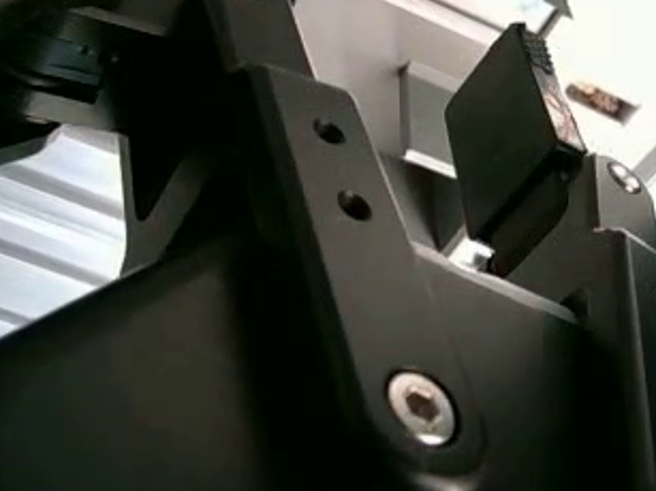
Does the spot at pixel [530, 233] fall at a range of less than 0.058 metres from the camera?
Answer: nope
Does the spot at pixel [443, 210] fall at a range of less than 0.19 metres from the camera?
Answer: nope
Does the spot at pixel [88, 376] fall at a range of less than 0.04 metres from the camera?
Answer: nope
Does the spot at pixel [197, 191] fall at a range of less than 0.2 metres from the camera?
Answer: yep
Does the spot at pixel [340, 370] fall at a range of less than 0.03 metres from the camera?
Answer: nope
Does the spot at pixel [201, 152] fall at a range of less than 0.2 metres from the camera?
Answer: yep
